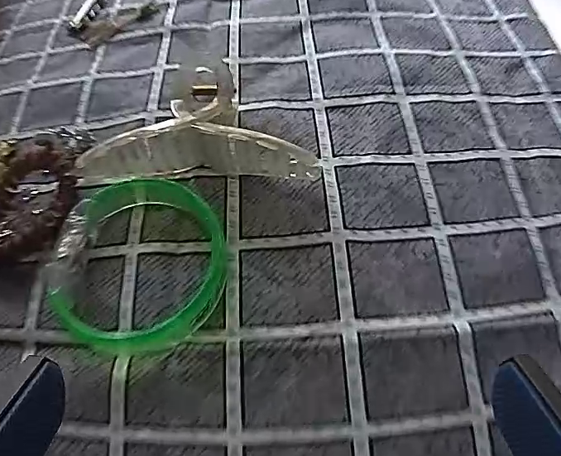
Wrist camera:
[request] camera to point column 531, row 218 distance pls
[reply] It's 20.7 centimeters away.
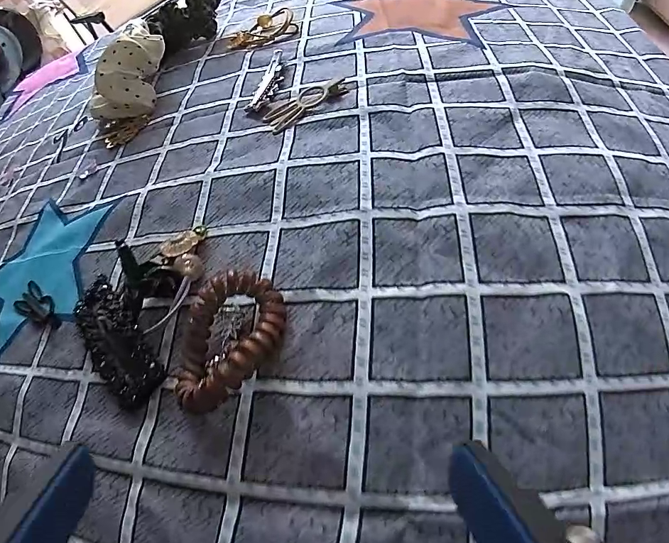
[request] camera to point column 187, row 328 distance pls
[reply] It's 16.6 centimeters away.
